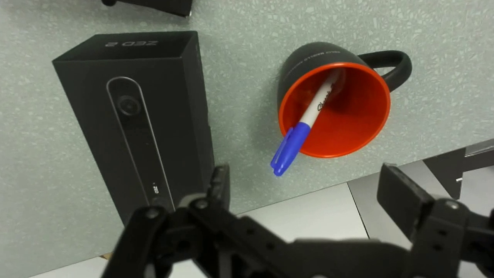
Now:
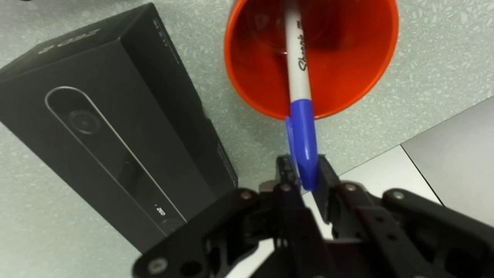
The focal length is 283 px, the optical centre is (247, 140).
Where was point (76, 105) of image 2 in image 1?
[128, 93]
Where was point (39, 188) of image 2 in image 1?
[38, 148]
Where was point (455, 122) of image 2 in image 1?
hidden
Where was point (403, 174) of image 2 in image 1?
[346, 212]
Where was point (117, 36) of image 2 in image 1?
[178, 54]
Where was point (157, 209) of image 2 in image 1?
[153, 187]
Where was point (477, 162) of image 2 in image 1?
hidden
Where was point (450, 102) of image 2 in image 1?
[388, 158]
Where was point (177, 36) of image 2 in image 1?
[206, 58]
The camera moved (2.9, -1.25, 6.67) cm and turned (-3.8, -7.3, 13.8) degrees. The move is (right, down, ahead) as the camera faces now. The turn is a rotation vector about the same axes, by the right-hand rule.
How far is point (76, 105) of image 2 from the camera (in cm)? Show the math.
Match in image 1: (128, 93)
Lens distortion: small
Corrected for the turn = (128, 93) rotated by (3.8, 7.3, -13.8) degrees = (158, 101)
Parallax in x = 158 - 76 = 82 px
Pixels from centre = 158 - 247 = -89 px
Depth = (focal length × move right - pixels from centre × move ahead) / parallax = (283 × 2.9 - (-89) × 6.67) / 82 = (820.7 - (-593.63)) / 82 = 1414.33 / 82 = 17.2 cm
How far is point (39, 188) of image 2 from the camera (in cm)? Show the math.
Match in image 1: (38, 148)
Lens distortion: small
Corrected for the turn = (38, 148) rotated by (3.8, 7.3, -13.8) degrees = (95, 171)
Parallax in x = 95 - 39 = 56 px
Pixels from centre = 95 - 247 = -152 px
Depth = (focal length × move right - pixels from centre × move ahead) / parallax = (283 × 2.9 - (-152) × 6.67) / 56 = (820.7 - (-1013.84)) / 56 = 1834.54 / 56 = 32.8 cm
